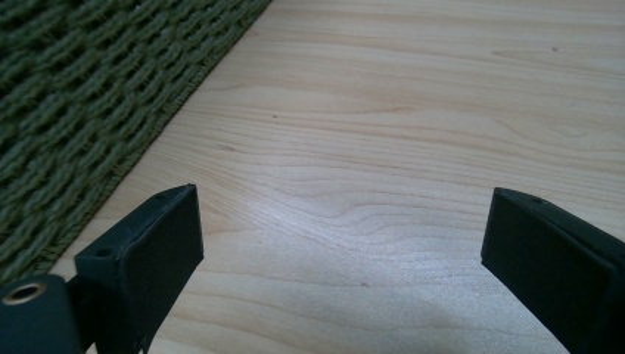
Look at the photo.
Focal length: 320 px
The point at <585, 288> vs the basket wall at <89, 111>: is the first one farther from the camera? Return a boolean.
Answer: False
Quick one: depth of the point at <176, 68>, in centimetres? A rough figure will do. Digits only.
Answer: 20
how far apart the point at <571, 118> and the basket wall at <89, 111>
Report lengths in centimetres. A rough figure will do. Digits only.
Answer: 25
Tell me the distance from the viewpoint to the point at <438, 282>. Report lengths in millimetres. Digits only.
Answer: 130
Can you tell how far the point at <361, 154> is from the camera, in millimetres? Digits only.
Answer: 173
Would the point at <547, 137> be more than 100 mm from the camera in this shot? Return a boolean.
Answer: True
